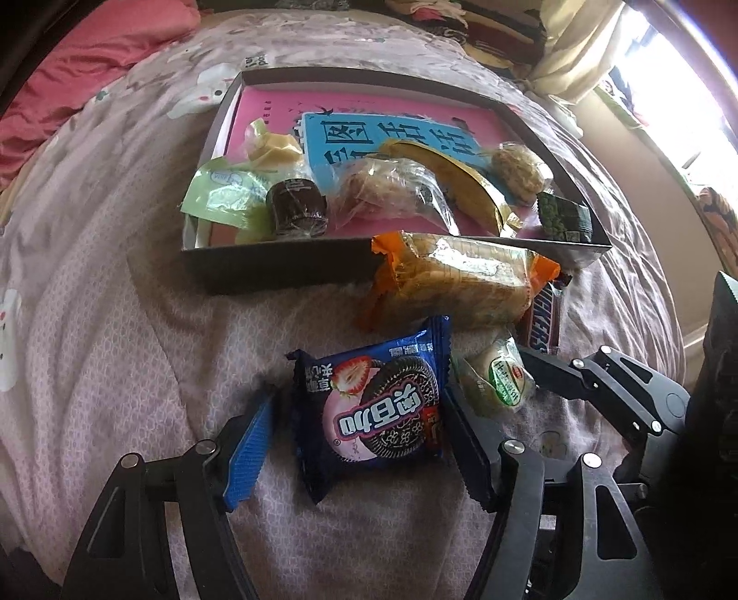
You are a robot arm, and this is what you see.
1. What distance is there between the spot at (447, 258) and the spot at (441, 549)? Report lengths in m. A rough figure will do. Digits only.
0.14
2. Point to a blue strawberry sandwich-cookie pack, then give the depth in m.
(374, 406), 0.10 metres
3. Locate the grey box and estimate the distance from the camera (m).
(277, 268), 0.12 metres
